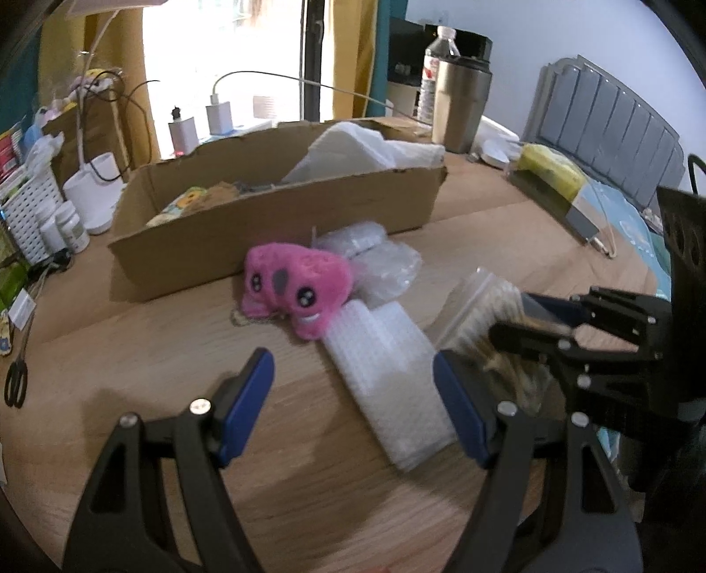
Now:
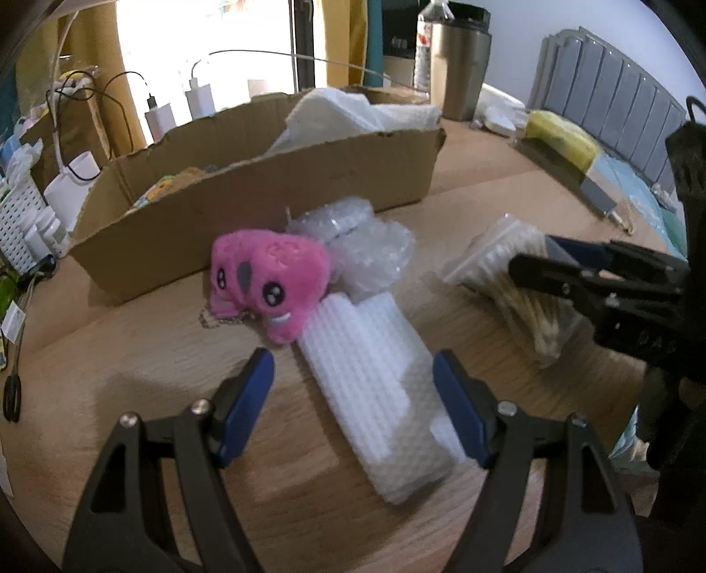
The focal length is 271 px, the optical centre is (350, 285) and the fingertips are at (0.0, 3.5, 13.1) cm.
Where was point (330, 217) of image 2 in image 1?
[351, 238]
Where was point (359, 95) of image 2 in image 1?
[375, 131]
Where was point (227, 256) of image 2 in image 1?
[263, 263]
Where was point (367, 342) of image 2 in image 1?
[382, 339]
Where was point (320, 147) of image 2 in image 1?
[347, 179]
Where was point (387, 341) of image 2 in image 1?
[398, 340]
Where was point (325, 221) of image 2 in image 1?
[347, 240]
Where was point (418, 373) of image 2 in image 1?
[426, 367]
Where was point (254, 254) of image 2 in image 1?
[289, 263]
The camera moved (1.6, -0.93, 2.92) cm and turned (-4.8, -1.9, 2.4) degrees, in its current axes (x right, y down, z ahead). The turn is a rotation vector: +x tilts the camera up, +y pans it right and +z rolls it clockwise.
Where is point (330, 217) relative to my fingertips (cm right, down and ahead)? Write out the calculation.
In image 1: (351, 238)
Lens distortion: small
Without the rotation = (351, 238) rotated by (4.8, 1.9, -2.4) degrees = (358, 214)
Parallax in x = 358 − 330 = 28 px
Pixels from centre = 358 − 350 = 8 px
Depth = (focal length × move right − pixels from centre × move ahead) / parallax = (271 × 1.6 − 8 × 2.92) / 28 = (433.6 − 23.36) / 28 = 410.24 / 28 = 14.7 cm
Right of the camera = (x − centre x) × depth / focal length = (330 − 350) × 14.7 / 271 = -1.1 cm
Down from the camera = (y − centre y) × depth / focal length = (217 − 285) × 14.7 / 271 = -3.7 cm
From the fingertips = (right, down, depth) − fingertips = (-1.1, -3.7, 14.7) − (0.0, 3.5, 13.1) = (-1.1, -7.2, 1.6) cm
Is that point where the fingertips would close? no
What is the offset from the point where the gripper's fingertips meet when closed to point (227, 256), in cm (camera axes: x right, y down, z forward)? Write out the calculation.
In image 1: (263, 263)
Lens distortion: too large to triangulate
Depth by eye ≈ 13.1 cm
Right of the camera ≈ -6.4 cm
Down from the camera ≈ -1.5 cm
From the fingertips = (right, down, depth) − fingertips = (-6.4, -1.5, 13.1) − (0.0, 3.5, 13.1) = (-6.4, -5.0, 0.0) cm
Is that point where the fingertips would close? no
